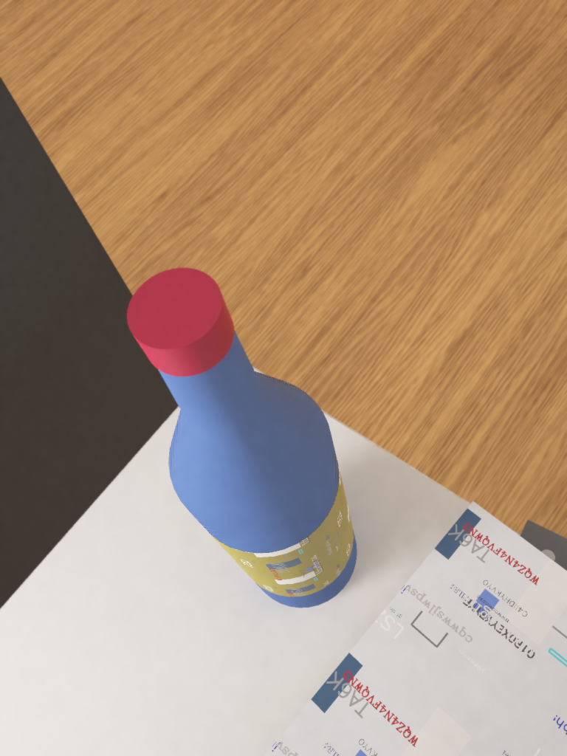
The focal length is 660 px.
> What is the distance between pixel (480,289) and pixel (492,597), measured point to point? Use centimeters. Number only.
121.3
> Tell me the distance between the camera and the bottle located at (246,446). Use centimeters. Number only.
25.5
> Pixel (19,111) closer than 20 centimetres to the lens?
nope
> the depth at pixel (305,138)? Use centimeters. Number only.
185.8
